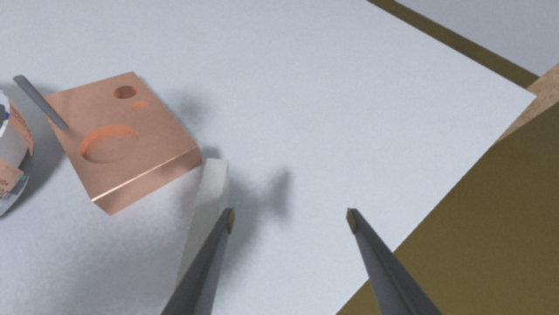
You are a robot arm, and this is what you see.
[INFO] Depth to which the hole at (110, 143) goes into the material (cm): 0.8
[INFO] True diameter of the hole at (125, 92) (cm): 2.6
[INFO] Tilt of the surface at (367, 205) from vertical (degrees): 90
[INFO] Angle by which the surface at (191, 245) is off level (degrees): 0
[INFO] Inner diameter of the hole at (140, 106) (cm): 1.9
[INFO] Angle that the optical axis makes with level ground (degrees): 53
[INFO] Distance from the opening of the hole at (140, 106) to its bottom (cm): 0.4
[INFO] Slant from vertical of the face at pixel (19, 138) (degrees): 8
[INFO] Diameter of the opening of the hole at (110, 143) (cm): 5.3
